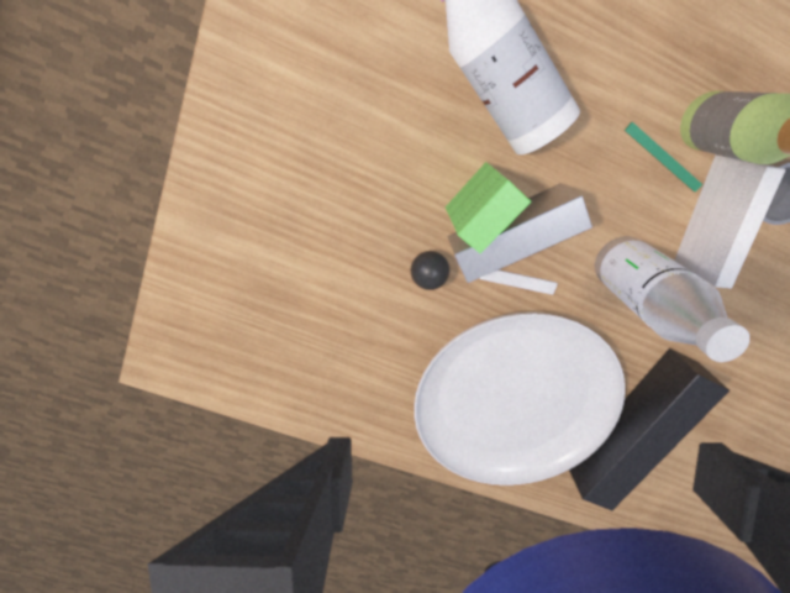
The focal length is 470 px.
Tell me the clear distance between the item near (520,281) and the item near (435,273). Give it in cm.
4

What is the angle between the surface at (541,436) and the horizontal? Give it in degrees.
0

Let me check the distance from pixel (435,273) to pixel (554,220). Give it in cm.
12

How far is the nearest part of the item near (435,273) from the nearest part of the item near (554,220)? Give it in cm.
1

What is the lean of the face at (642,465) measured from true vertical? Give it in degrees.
90

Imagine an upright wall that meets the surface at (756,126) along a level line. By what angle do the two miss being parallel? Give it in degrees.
29

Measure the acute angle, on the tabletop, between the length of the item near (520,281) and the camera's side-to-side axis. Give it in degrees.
13

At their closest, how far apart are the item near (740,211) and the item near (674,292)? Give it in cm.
3

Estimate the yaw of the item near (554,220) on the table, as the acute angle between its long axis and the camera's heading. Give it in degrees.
66

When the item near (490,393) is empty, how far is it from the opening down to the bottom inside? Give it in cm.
2

